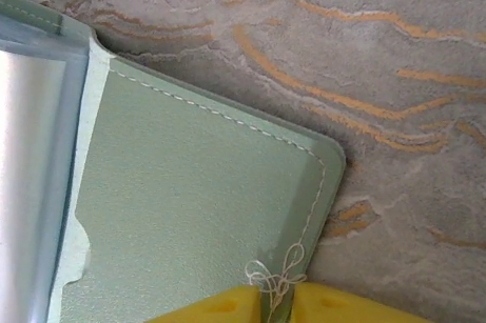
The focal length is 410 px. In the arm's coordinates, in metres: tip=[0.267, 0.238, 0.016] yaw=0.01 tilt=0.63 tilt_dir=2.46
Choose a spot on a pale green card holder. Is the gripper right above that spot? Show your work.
Pale green card holder: pixel (195, 185)
Going straight down, the gripper lands at: (280, 302)
Gap right in the picture ≈ -0.019 m
Gap up in the picture ≈ 0.026 m
Picture right, in the arm's axes = (cos(yaw), sin(yaw)) = (cos(0.01), sin(0.01)) = (1.000, 0.010)
Picture up, in the arm's axes = (-sin(yaw), cos(yaw)) = (-0.010, 1.000)
Move = gap right × picture right + gap up × picture up = -0.019 × (1.000, 0.010) + 0.026 × (-0.010, 1.000) = (-0.019, 0.026) m
Target = tip + move = (0.267, 0.238) + (-0.019, 0.026) = (0.248, 0.264) m
Distance to move = √((-0.019)² + 0.026²) = 0.032 m
Lined up (within 0.02 m)? 0.032 ≥ 0.02, so no
